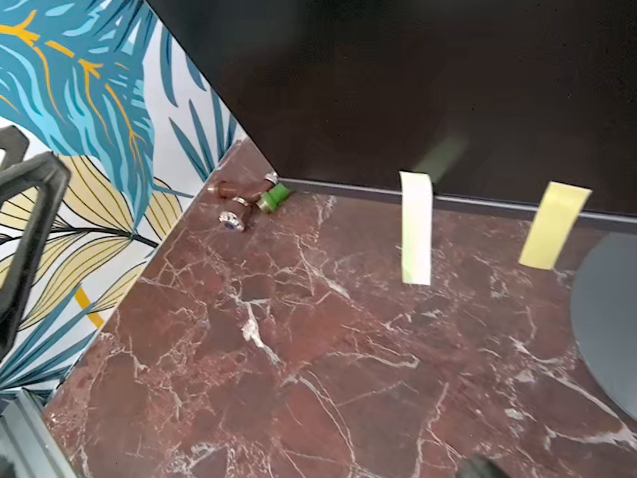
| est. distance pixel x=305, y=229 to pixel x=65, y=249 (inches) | 13.9 |
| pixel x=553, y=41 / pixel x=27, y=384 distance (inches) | 29.7 |
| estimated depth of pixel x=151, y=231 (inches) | 29.7 |
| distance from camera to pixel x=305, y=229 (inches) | 24.4 |
